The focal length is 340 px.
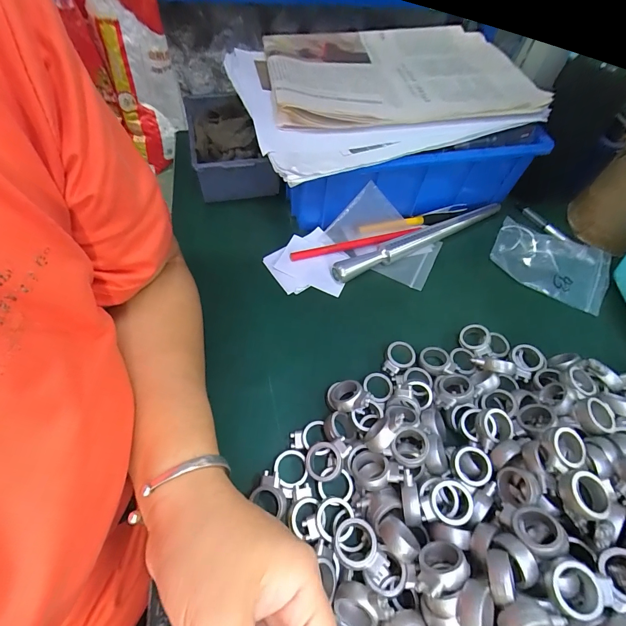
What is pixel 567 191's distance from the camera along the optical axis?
1.370 feet

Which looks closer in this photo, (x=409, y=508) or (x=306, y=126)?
(x=409, y=508)

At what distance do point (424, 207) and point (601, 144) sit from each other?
0.192 m

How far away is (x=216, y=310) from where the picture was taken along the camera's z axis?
0.331m

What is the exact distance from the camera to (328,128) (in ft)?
1.140

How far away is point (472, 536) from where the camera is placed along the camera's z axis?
0.213 meters

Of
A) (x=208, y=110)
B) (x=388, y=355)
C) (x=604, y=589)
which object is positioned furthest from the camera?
(x=208, y=110)

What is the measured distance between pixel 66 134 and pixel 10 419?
0.385 ft

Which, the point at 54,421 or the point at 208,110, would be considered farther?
the point at 208,110

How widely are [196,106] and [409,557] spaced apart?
524mm

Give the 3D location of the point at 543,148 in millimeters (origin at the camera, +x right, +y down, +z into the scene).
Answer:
(247, -176, 365)

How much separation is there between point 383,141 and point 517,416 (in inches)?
11.04

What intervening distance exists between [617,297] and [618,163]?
0.460 feet

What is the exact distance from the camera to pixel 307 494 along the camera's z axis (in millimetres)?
237

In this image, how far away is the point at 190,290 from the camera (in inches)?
10.96

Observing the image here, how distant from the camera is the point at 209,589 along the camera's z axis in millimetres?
140

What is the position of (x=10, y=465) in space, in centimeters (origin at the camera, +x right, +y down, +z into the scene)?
(-12.2, 6.1, 13.7)

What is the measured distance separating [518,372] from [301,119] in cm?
31.7

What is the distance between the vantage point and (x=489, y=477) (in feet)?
0.769

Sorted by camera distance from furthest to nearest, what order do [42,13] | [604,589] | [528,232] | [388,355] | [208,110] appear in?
[208,110], [528,232], [388,355], [604,589], [42,13]

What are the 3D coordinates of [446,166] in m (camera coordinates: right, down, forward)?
(0.137, -0.151, 0.351)

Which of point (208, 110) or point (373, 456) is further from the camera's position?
point (208, 110)

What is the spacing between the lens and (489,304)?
1.146 ft
